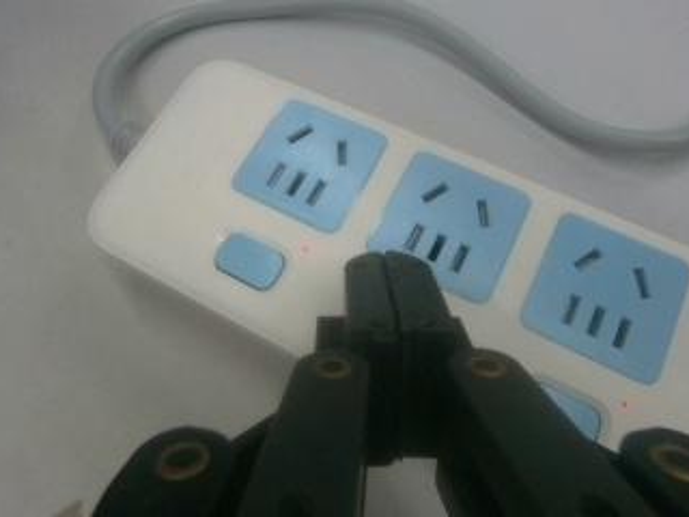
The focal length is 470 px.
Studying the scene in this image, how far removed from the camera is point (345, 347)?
80 mm

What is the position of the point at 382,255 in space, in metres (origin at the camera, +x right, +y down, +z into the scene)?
(0.009, -0.001, 0.118)

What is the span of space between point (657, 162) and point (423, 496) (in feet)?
0.44

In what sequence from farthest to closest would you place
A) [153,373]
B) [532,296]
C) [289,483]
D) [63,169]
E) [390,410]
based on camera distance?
[63,169]
[153,373]
[532,296]
[390,410]
[289,483]

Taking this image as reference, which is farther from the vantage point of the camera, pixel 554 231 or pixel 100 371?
pixel 100 371

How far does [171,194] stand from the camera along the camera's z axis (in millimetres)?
130

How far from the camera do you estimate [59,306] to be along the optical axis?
0.497 feet

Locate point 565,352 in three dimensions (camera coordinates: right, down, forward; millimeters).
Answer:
(53, 22, 111)

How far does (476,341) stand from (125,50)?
0.17 m

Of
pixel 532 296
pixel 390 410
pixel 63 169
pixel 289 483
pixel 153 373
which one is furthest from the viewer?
pixel 63 169

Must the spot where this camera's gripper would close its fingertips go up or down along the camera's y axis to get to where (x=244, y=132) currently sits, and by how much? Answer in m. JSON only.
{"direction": "up", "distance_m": 0.043}

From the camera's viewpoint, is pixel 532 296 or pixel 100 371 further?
pixel 100 371

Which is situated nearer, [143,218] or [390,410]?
[390,410]

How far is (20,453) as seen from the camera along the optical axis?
0.14 meters

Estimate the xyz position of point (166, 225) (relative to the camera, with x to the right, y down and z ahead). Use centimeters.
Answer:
(-4.9, -0.9, 12.8)

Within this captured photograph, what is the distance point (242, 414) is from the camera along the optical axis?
13.8 centimetres

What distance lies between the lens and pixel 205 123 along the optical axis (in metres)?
0.14

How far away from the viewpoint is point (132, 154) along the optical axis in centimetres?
13.6

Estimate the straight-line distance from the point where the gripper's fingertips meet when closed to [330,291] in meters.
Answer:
0.01

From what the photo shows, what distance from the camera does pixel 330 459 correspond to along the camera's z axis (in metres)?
0.05

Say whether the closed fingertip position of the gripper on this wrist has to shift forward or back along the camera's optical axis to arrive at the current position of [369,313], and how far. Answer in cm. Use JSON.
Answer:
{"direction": "back", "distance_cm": 3.2}

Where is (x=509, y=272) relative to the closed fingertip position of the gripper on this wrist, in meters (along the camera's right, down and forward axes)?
(0.033, -0.003, 0.006)

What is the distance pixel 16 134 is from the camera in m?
0.17

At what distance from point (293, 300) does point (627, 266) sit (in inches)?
3.32

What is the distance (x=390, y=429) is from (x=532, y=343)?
0.166ft

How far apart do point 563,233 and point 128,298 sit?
5.18 inches

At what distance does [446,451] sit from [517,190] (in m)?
0.08
